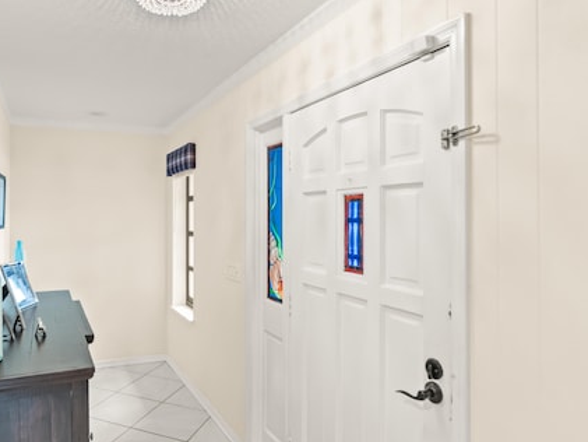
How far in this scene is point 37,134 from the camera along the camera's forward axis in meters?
4.15

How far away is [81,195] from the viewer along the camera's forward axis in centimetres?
438

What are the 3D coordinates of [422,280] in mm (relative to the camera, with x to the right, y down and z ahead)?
(430, 202, 1634)

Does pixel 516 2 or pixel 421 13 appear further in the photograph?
pixel 421 13

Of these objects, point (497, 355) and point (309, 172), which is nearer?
point (497, 355)

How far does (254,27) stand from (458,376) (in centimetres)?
177

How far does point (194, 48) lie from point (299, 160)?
2.94 ft

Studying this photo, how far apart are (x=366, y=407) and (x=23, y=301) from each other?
1.93 m

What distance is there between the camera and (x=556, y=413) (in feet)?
4.08

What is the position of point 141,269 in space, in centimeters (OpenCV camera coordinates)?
(-164, 52, 469)

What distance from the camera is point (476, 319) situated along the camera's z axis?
4.69 ft

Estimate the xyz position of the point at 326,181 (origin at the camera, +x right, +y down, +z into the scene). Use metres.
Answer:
(0.14, -0.19, 2.12)

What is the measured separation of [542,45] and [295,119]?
1259mm

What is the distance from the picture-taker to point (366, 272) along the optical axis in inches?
74.5

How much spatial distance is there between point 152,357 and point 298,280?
3.05 meters

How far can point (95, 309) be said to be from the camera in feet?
14.6

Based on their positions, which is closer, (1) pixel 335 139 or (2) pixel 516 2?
(2) pixel 516 2

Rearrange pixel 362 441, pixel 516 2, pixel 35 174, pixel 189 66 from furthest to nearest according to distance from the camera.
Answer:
pixel 35 174 → pixel 189 66 → pixel 362 441 → pixel 516 2

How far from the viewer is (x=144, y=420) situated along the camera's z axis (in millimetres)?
3335

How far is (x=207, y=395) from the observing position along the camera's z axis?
11.7 feet

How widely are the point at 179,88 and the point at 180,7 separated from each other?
5.63 ft

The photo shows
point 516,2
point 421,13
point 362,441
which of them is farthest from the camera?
point 362,441

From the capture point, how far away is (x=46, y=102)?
3.49m
